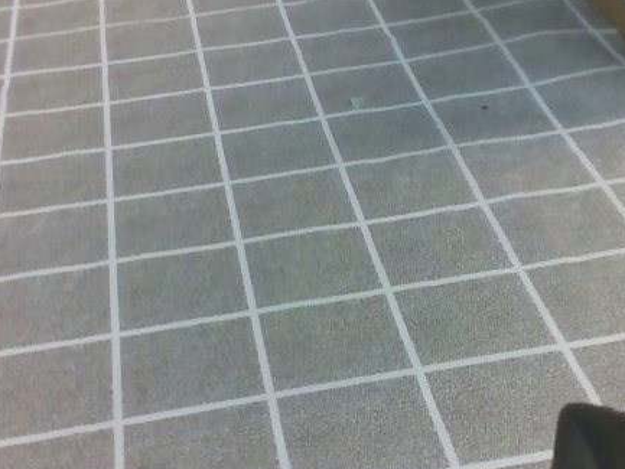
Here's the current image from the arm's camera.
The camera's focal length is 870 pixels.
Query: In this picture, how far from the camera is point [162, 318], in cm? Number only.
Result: 32.0
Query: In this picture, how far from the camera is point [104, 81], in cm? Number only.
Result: 45.4
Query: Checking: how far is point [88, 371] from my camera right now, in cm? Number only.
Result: 30.1
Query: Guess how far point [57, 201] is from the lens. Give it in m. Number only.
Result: 0.378
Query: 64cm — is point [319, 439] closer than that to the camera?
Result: Yes.
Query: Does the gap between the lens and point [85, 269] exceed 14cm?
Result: Yes.
